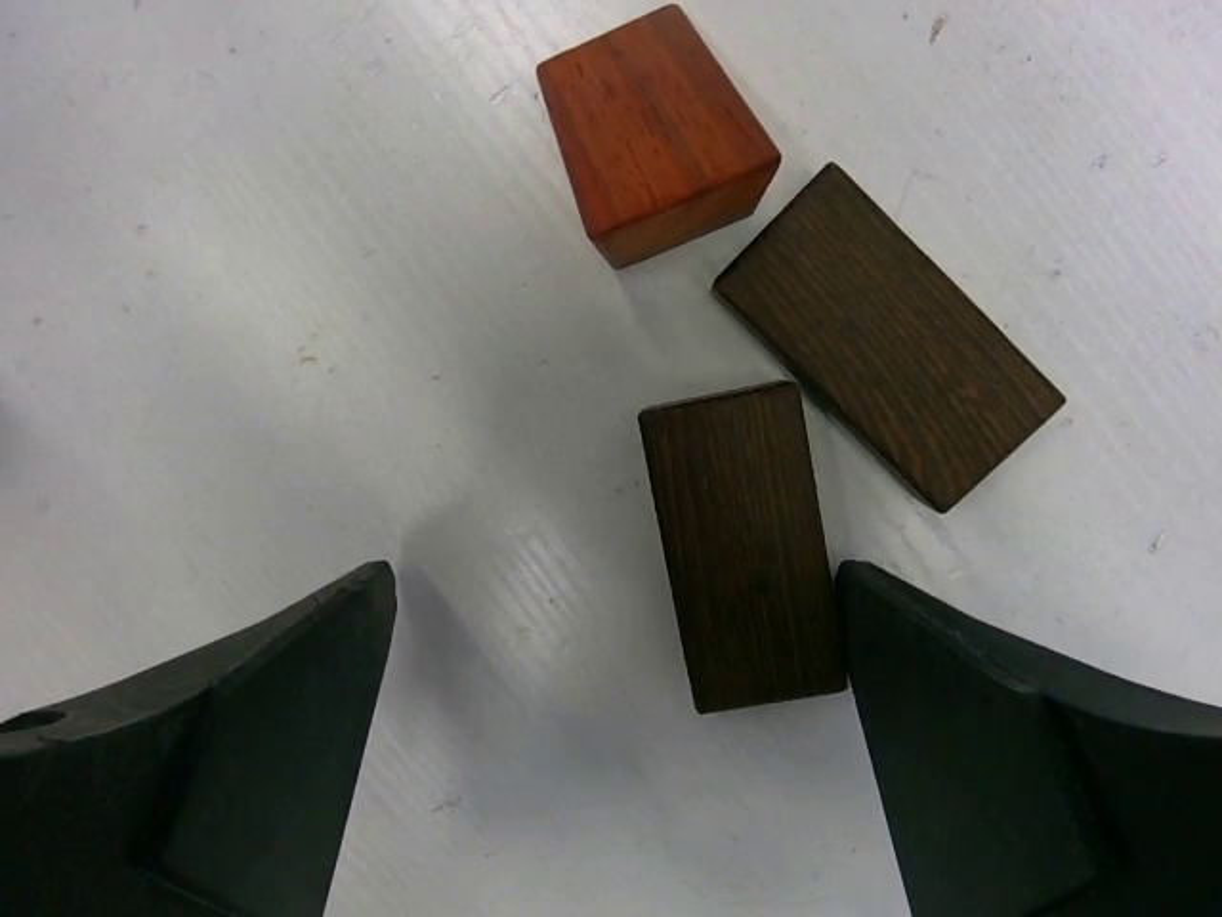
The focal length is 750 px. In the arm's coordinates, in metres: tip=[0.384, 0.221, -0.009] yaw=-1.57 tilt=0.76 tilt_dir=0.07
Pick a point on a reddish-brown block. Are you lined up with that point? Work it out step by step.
Reddish-brown block: pixel (669, 153)
Going straight down, the gripper lands at: (621, 555)
Offset right in the image ≈ 0.010 m
Offset up in the image ≈ 0.069 m
Image right, in the arm's axes = (cos(yaw), sin(yaw)) = (cos(-1.57), sin(-1.57)) = (0.001, -1.000)
Image up, in the arm's axes = (-sin(yaw), cos(yaw)) = (1.000, 0.001)
Move = offset right * image right + offset up * image up = 0.010 * (0.001, -1.000) + 0.069 * (1.000, 0.001) = (0.069, -0.010) m
Target = tip + move = (0.384, 0.221) + (0.069, -0.010) = (0.453, 0.211) m
Length of the move = sqrt(0.069^2 + (-0.010)^2) = 0.070 m
Lined up (within 0.02 m)? 0.070 >= 0.02, so no
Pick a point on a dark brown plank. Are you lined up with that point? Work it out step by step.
Dark brown plank: pixel (888, 344)
Going straight down, the gripper lands at: (621, 555)
Offset right in the image ≈ 0.048 m
Offset up in the image ≈ 0.042 m
Image right, in the arm's axes = (cos(yaw), sin(yaw)) = (cos(-1.57), sin(-1.57)) = (0.001, -1.000)
Image up, in the arm's axes = (-sin(yaw), cos(yaw)) = (1.000, 0.001)
Move = offset right * image right + offset up * image up = 0.048 * (0.001, -1.000) + 0.042 * (1.000, 0.001) = (0.042, -0.048) m
Target = tip + move = (0.384, 0.221) + (0.042, -0.048) = (0.426, 0.173) m
Length of the move = sqrt(0.042^2 + (-0.048)^2) = 0.064 m
Lined up (within 0.02 m)? 0.064 >= 0.02, so no
